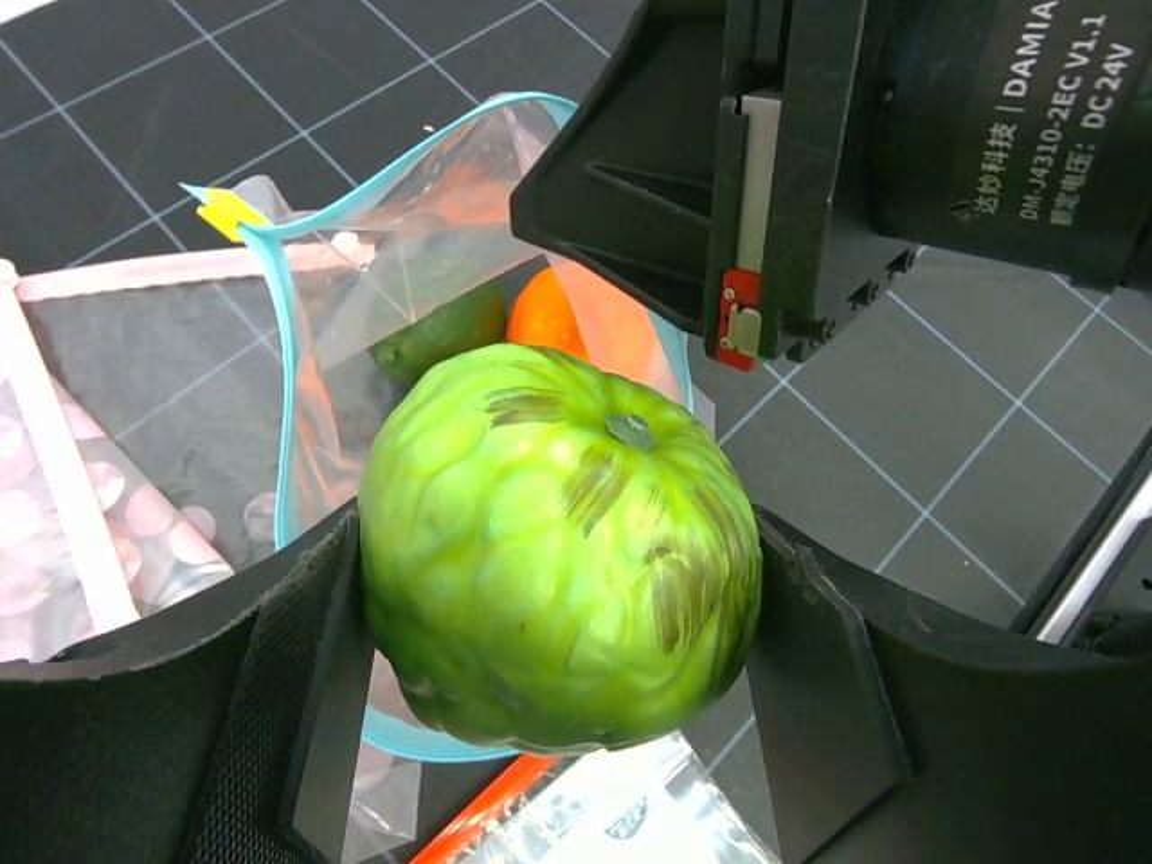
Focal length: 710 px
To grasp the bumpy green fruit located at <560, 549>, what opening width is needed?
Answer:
6.5 centimeters
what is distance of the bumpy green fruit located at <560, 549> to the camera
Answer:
9.7 centimeters
